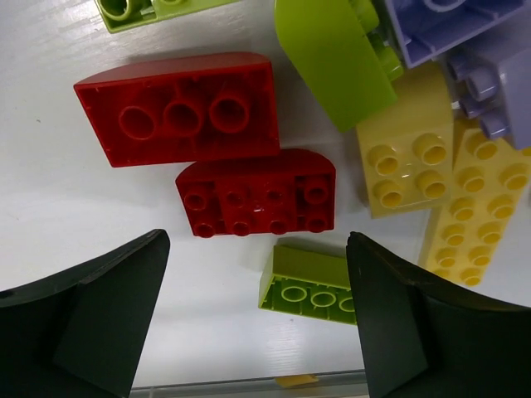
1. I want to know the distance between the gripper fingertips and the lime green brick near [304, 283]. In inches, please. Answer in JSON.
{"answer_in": 1.6}
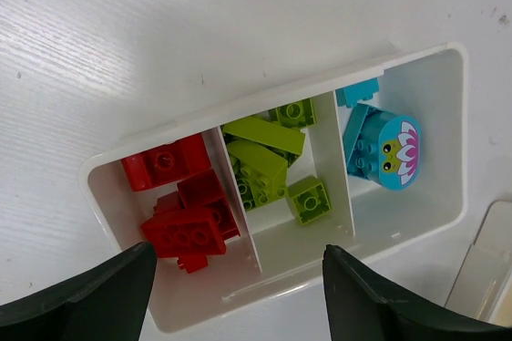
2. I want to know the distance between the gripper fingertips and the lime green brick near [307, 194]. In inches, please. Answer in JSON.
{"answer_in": 7.4}
